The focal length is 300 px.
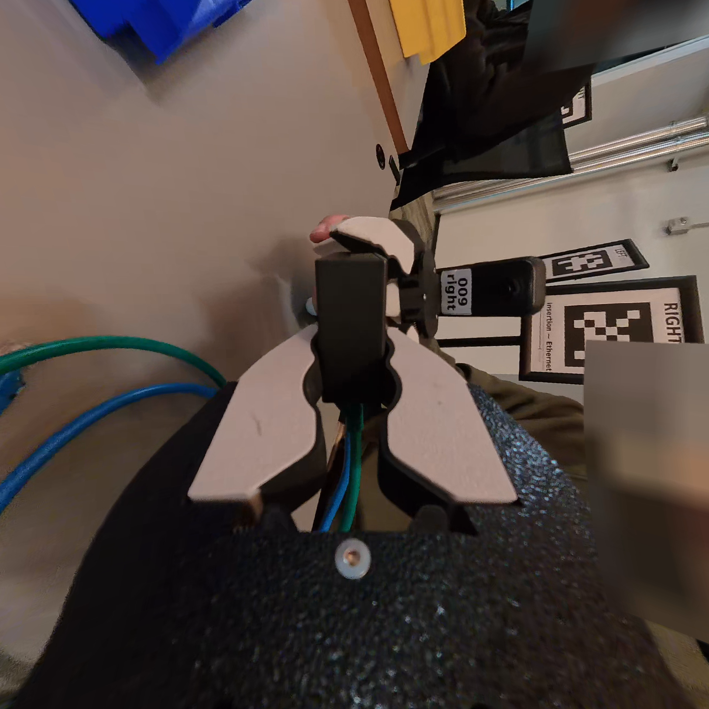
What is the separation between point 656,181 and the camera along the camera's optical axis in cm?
277.6

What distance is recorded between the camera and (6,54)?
12.5 centimetres

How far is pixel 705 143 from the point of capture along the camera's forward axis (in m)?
2.556

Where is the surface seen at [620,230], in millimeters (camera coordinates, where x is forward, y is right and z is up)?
(2700, 2415, 1125)

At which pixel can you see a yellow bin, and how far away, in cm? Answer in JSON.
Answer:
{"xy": [430, 27], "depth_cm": 47.2}

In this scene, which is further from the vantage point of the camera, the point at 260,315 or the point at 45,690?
the point at 260,315

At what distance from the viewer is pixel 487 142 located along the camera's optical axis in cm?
87.6

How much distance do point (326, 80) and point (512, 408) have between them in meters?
0.506

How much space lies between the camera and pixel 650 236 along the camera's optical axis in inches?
101.42

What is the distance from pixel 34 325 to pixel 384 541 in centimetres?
17.3

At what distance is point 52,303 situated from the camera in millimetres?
137

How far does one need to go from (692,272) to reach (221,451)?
3540 millimetres

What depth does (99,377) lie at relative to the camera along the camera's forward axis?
0.152 metres

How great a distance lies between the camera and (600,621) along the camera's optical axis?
0.045m

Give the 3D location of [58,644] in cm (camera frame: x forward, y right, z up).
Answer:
(4.3, -4.3, -4.2)

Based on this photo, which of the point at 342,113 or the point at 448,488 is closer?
the point at 448,488

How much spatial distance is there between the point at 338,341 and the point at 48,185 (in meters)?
0.155

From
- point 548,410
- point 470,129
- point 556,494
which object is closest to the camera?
point 556,494

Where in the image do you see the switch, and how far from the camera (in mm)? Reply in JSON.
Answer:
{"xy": [351, 307], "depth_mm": 102}
